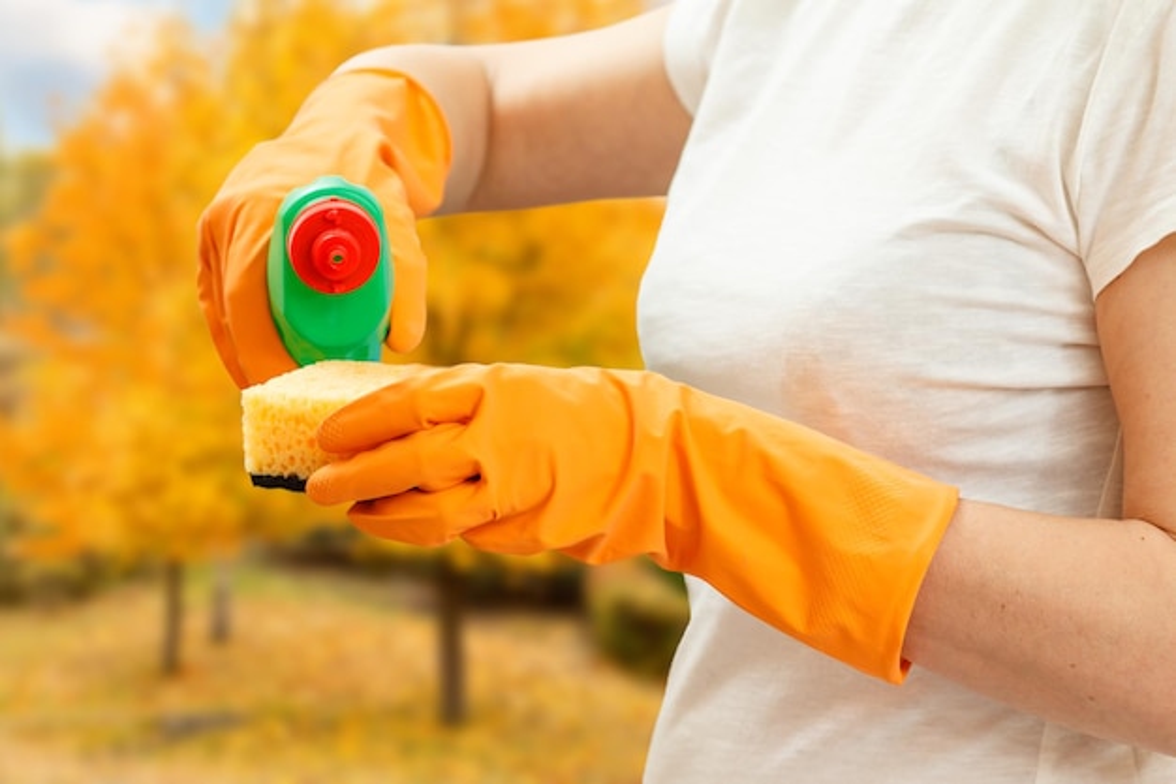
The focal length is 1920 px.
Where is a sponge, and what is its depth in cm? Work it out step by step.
Location: (301, 416)
Opposite edges: (245, 467), (365, 361)
Apparent size = √((365 - 245)² + (467 - 361)²) = 160 px
Actual size ≈ 6.6 cm
Distance from the camera = focal length · actual size / apparent size = 1920 · 6.6 / 160 = 79.2 cm
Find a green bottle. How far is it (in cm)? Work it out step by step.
Location: (331, 273)
Opposite edges: (327, 177), (333, 358)
Apparent size = √((333 - 327)² + (358 - 177)²) = 181 px
Actual size ≈ 7.8 cm
Distance from the camera = focal length · actual size / apparent size = 1920 · 7.8 / 181 = 82.7 cm
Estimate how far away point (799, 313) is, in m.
0.806
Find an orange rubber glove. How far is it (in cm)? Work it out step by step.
Location: (645, 489)
Opposite edges: (329, 422), (927, 557)
Apparent size = √((927 - 329)² + (557 - 422)²) = 613 px
Actual size ≈ 24.0 cm
Distance from the camera = focal length · actual size / apparent size = 1920 · 24.0 / 613 = 75.2 cm
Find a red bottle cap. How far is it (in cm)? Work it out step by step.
Location: (333, 245)
Opposite edges: (320, 202), (348, 290)
Apparent size = √((348 - 320)² + (290 - 202)²) = 92 px
Actual size ≈ 3.9 cm
Distance from the camera = focal length · actual size / apparent size = 1920 · 3.9 / 92 = 81.4 cm
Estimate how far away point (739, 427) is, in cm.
75.5
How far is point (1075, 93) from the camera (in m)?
0.774
